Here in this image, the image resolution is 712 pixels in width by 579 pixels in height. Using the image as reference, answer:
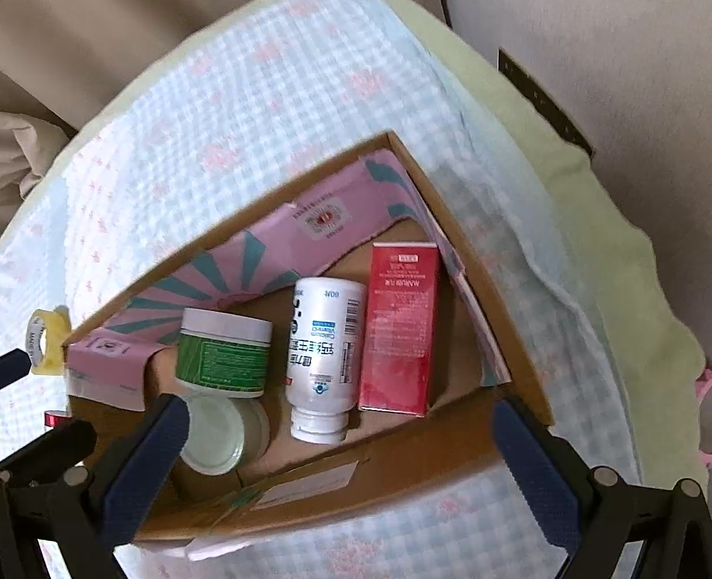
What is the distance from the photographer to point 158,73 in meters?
0.436

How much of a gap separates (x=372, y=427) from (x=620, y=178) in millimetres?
467

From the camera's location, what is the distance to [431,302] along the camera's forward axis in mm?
212

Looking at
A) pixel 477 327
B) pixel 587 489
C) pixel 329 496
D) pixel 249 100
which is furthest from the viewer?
pixel 249 100

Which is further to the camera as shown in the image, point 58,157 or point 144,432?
point 58,157

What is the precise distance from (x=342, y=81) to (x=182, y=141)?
0.203 metres

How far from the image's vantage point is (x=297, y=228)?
0.216m

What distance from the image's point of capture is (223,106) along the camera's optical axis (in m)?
0.358

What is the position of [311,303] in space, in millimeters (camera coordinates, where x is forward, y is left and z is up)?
(226, 28, -9)

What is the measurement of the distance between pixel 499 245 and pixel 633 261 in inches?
4.68

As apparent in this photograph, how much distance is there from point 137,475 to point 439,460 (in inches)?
4.93

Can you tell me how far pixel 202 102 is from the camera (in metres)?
0.372

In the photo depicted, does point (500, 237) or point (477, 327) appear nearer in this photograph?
point (477, 327)

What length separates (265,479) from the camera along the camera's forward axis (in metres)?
0.238

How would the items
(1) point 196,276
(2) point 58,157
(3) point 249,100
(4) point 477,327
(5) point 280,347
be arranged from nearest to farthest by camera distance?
(4) point 477,327 → (1) point 196,276 → (5) point 280,347 → (3) point 249,100 → (2) point 58,157

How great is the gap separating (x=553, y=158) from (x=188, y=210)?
35.3cm

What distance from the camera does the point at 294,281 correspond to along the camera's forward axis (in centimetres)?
26.8

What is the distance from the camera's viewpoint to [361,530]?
0.220 m

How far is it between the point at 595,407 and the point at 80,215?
25.57 inches

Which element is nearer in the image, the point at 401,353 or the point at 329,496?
the point at 329,496

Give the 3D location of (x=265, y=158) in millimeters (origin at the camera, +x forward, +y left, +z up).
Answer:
(321, 87, 127)

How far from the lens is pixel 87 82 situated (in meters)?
0.466

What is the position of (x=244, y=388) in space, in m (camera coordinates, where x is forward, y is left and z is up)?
(0.231, 0.077, -0.068)
